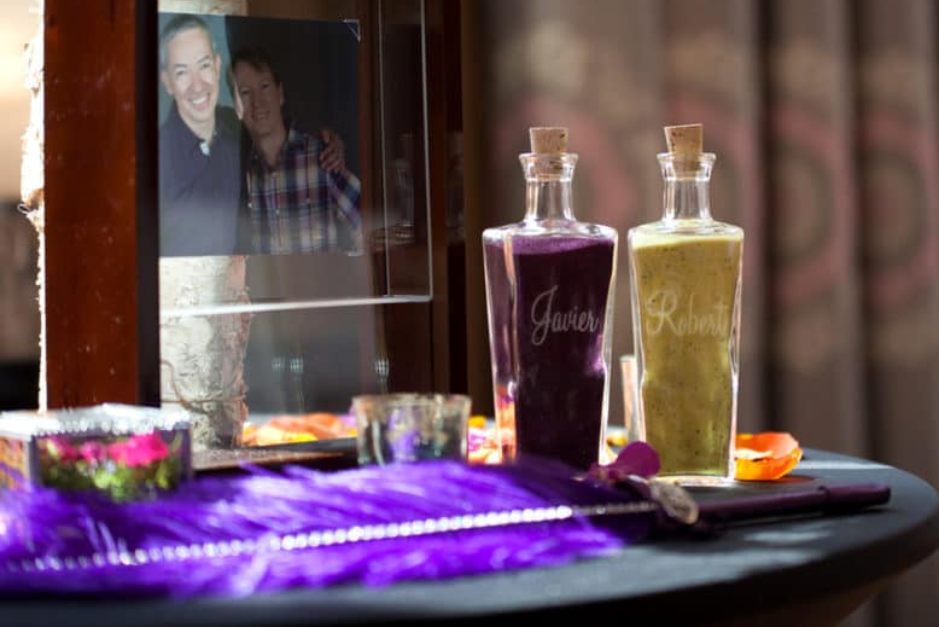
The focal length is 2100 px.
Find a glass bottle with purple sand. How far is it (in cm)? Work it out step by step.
Pixel: (552, 315)
Endpoints: (547, 127), (554, 457)
Size in the image = sqrt((554 - 547)^2 + (457 - 127)^2) = 330 px
Real size: about 21.1 cm
Distance from the camera = focal length * real size / size in the image = 2100 * 21.1 / 330 = 134.3 cm
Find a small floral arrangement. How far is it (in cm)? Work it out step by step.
Pixel: (111, 464)
Endpoints: (39, 464), (182, 465)
Size in the image = sqrt((182 - 39)^2 + (465 - 464)^2) = 143 px
Real size: about 8.1 cm
Distance from the camera = focal length * real size / size in the image = 2100 * 8.1 / 143 = 119.0 cm
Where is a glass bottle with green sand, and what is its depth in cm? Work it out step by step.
Pixel: (687, 319)
Endpoints: (682, 126), (692, 482)
Size in the image = sqrt((692 - 682)^2 + (482 - 126)^2) = 356 px
Real size: about 23.3 cm
Distance from the camera = focal length * real size / size in the image = 2100 * 23.3 / 356 = 137.4 cm
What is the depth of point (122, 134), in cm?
128.2
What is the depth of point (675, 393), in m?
1.374
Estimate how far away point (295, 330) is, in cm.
138.0
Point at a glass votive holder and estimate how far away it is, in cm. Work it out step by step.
Pixel: (410, 427)
Endpoints: (356, 429), (466, 424)
Size in the image = sqrt((466 - 356)^2 + (429 - 424)^2) = 110 px
Real size: about 6.4 cm
Distance from the camera = focal length * real size / size in the image = 2100 * 6.4 / 110 = 122.2 cm
